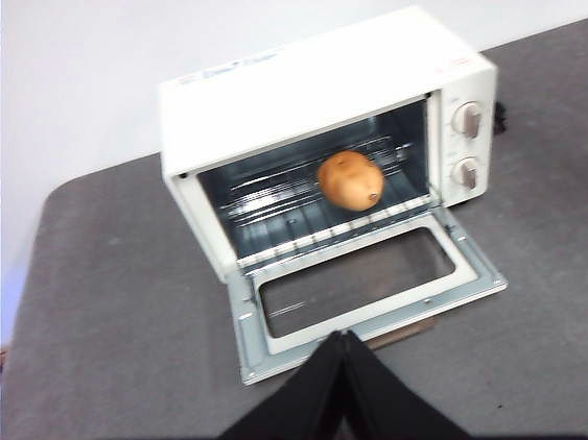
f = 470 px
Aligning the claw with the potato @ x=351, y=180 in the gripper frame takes 1 cm right and 4 cm down.
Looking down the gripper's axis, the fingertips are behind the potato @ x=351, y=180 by 42 cm.
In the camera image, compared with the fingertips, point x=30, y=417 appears lower.
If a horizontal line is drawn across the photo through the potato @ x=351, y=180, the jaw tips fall below it.
